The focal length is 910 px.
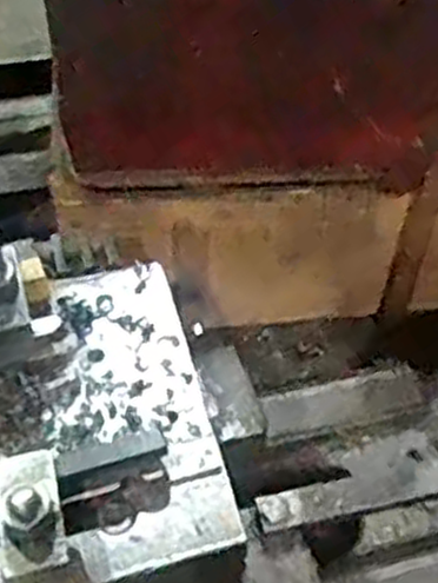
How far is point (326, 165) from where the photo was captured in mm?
627

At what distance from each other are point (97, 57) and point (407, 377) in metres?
0.278

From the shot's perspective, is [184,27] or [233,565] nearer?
[233,565]

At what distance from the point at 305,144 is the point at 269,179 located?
0.036 meters

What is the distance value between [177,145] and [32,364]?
0.193 m

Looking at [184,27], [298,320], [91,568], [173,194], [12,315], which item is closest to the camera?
[91,568]

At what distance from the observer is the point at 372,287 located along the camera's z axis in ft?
2.346

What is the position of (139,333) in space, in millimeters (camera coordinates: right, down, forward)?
(-43, 23, 503)

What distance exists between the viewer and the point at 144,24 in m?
0.556

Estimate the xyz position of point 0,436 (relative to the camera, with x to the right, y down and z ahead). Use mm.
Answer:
(-108, 71, 463)

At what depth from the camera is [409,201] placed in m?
0.651

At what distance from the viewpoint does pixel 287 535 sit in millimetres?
493

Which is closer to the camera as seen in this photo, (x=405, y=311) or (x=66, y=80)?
(x=66, y=80)

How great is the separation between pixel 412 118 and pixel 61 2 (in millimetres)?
237

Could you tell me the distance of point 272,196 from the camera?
2.099ft

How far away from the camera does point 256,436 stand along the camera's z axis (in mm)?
535

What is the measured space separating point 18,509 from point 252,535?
6.17 inches

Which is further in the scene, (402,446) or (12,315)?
(402,446)

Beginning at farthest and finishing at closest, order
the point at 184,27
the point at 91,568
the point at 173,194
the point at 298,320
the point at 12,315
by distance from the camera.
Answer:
1. the point at 298,320
2. the point at 173,194
3. the point at 184,27
4. the point at 12,315
5. the point at 91,568

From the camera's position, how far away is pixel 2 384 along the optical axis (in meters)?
0.480

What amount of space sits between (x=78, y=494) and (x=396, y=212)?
0.335m

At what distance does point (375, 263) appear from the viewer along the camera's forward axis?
0.692m

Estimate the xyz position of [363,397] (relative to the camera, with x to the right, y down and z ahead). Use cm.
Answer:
(9.1, 6.6, 56.6)
